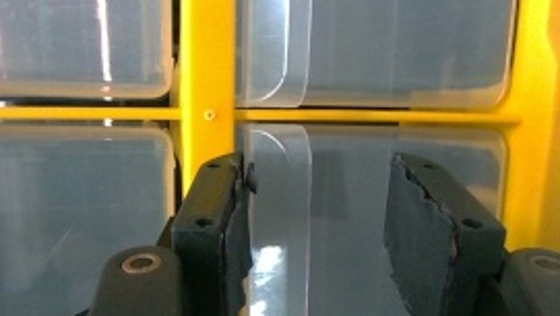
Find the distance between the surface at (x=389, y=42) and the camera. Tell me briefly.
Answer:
Close to 11.7cm.
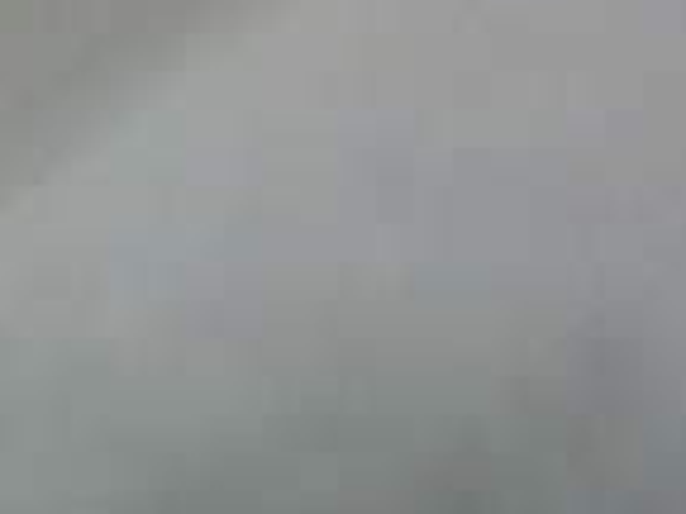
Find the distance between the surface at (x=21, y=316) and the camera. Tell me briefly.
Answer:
Close to 15.7cm.
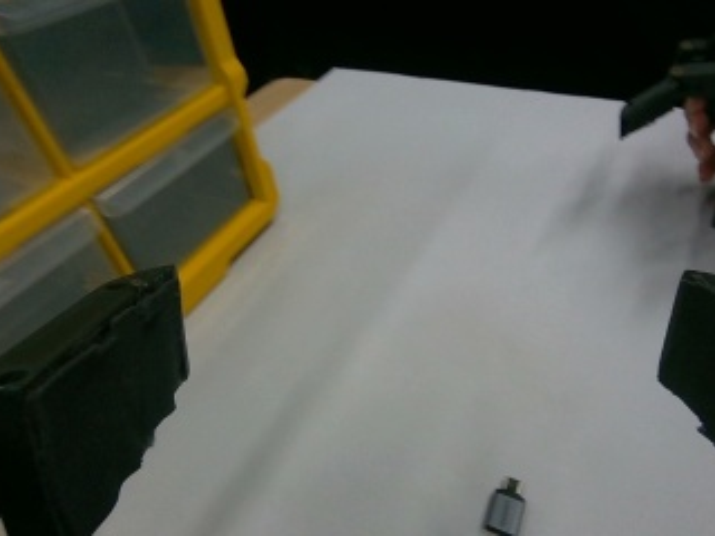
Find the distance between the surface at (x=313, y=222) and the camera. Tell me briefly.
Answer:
Close to 40.4cm.
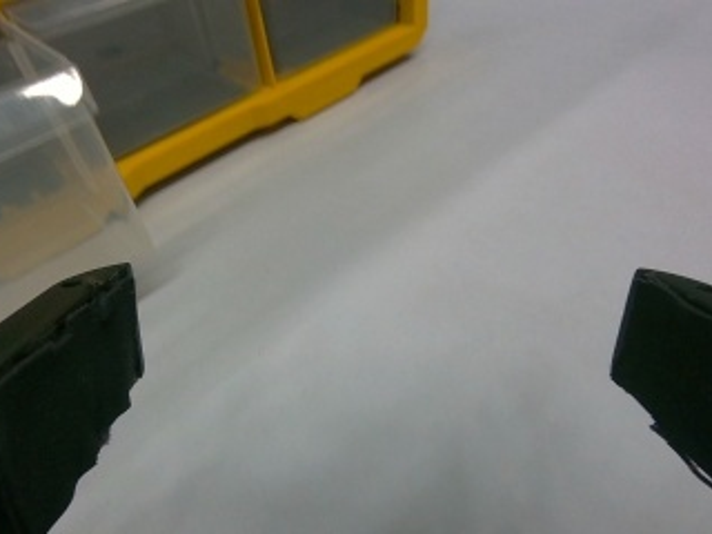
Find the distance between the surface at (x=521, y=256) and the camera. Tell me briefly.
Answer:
Close to 21.0cm.
